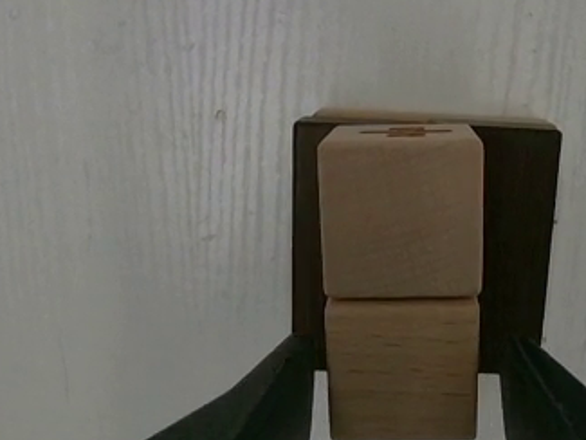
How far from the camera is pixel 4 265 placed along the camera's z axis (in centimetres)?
20.7

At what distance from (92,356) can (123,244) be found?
3.4cm

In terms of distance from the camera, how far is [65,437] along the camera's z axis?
21.6 cm

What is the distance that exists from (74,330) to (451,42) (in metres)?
0.129

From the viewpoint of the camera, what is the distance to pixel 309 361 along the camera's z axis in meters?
0.143

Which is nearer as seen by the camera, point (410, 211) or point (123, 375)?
point (410, 211)

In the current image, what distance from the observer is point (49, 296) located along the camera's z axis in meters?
0.207

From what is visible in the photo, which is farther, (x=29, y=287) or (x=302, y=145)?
(x=29, y=287)

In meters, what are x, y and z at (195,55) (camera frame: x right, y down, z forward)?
(-0.024, -0.041, 0.187)

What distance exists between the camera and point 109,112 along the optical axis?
193 millimetres

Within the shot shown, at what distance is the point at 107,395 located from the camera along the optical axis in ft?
0.694

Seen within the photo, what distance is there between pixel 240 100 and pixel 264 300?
0.054m

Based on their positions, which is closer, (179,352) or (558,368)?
(558,368)

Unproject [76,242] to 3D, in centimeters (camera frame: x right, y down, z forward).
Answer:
(-5.7, 0.6, 20.3)

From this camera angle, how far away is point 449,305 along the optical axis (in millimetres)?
130

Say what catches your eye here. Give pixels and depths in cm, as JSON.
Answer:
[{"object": "dark brown base block", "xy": [520, 237], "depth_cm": 15.4}, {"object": "light tan block", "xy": [399, 282], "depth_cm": 13.1}]

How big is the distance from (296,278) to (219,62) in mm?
61

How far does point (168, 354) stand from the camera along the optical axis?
0.677 ft
